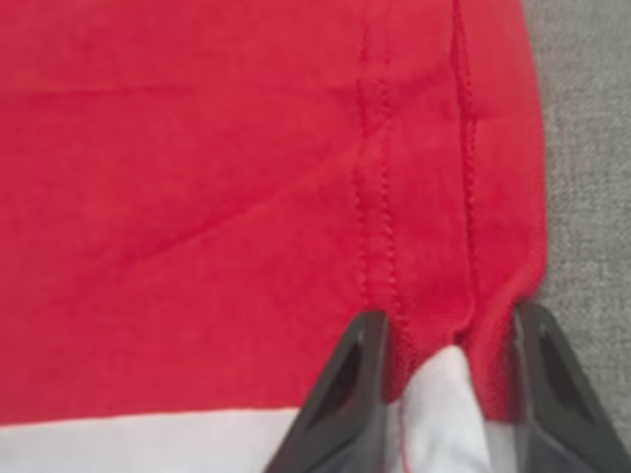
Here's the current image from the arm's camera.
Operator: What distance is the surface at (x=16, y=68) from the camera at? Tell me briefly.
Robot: 0.148 meters.
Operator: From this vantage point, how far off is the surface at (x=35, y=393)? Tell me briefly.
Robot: Roughly 0.107 meters.
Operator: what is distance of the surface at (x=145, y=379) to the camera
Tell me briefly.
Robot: Roughly 0.103 meters from the viewpoint.
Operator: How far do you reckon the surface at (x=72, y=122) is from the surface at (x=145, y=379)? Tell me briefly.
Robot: Just about 0.057 meters.
